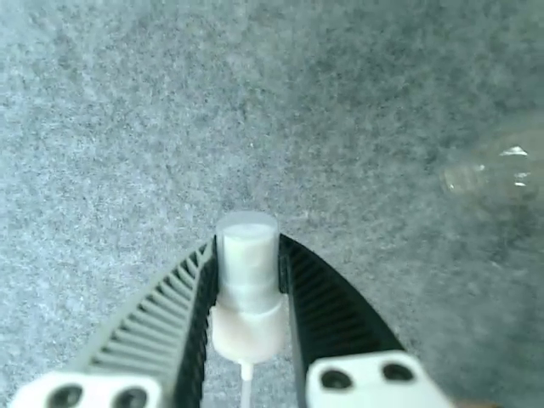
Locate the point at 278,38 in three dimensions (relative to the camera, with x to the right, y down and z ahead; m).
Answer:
(0.003, -0.085, 0.196)

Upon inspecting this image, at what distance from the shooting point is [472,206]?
0.682 ft

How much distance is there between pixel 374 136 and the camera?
0.668 feet

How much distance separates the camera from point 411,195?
0.689 ft

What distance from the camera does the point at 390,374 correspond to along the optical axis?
77mm

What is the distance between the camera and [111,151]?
0.731ft

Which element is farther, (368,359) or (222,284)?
(222,284)

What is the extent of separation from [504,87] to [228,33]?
0.141m

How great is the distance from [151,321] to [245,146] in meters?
0.135

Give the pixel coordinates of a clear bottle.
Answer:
(501, 170)

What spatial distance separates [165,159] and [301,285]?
0.458 ft

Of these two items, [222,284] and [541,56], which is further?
[541,56]

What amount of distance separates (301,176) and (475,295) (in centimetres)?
12.2

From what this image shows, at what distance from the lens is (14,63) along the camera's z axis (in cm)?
21.5

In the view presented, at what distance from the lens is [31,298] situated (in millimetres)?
257

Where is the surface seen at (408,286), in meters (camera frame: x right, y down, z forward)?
(0.079, 0.048, 0.224)

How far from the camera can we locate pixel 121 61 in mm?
208

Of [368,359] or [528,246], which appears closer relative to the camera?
[368,359]
